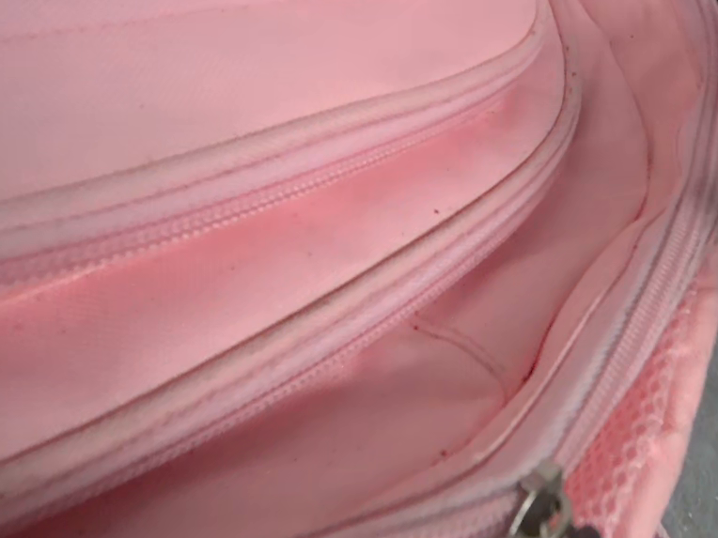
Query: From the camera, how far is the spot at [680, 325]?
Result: 11.8 centimeters
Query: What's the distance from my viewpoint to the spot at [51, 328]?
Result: 10.3 centimeters
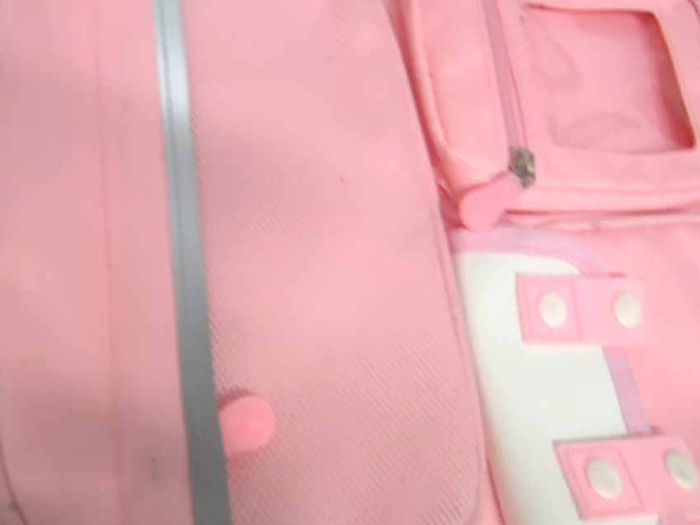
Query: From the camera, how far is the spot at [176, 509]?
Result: 12.8 centimeters
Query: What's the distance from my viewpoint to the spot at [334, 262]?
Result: 17.3 centimeters
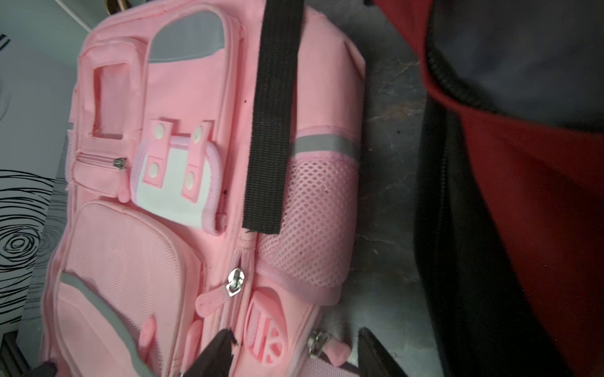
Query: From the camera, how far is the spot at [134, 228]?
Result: 17.5 centimeters
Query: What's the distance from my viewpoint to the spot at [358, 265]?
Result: 13.8 centimeters
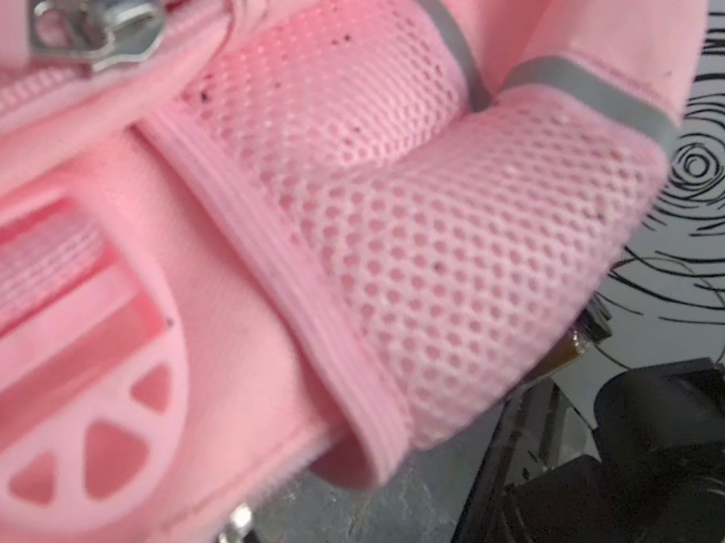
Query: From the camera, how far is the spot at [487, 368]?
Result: 8.9 centimeters
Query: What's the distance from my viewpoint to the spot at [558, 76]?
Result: 11.7 centimeters
